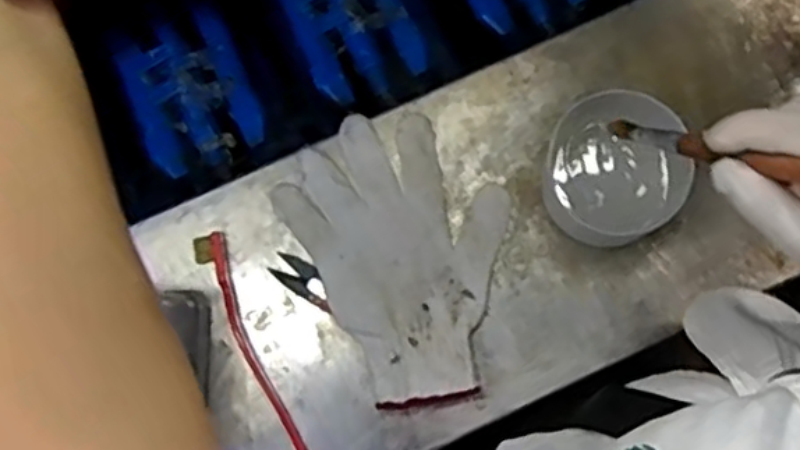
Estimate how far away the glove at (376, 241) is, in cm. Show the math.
Edge pixels: (403, 115), (403, 405)
Actual size ≈ 20.7 cm
Apparent size = 405 - 115 = 290 px
Focal length ≈ 810 px
Distance from the camera = focal length · actual size / apparent size = 810 · 20.7 / 290 = 57.8 cm
